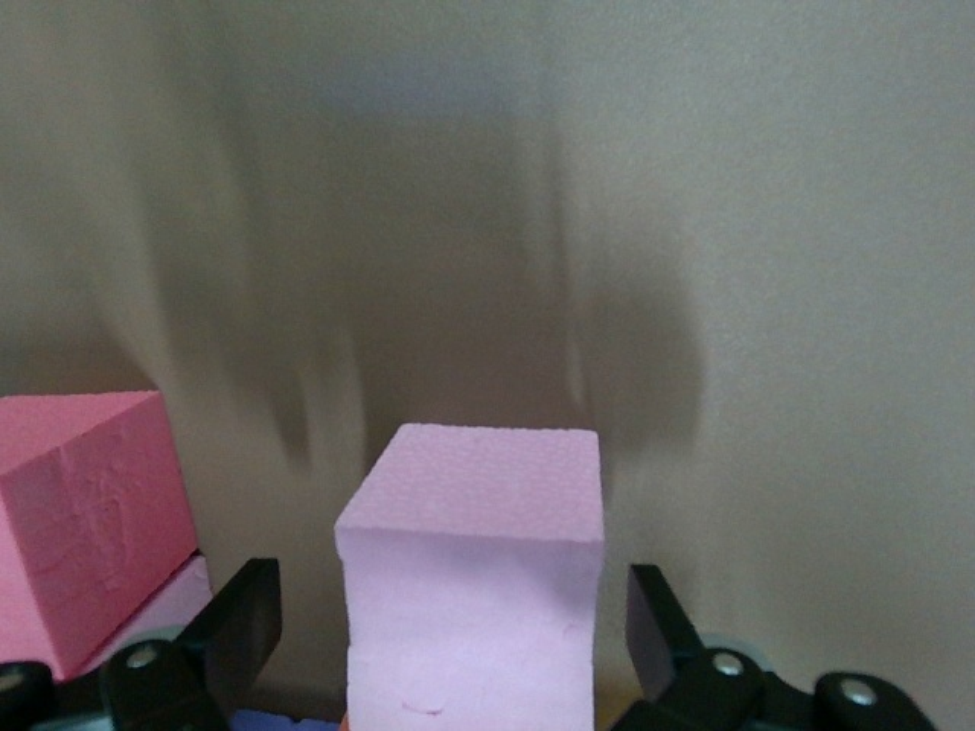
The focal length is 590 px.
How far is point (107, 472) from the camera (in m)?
0.168
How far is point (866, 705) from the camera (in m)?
0.092
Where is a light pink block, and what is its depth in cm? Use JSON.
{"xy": [468, 536], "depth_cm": 12.2}
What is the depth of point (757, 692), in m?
0.098
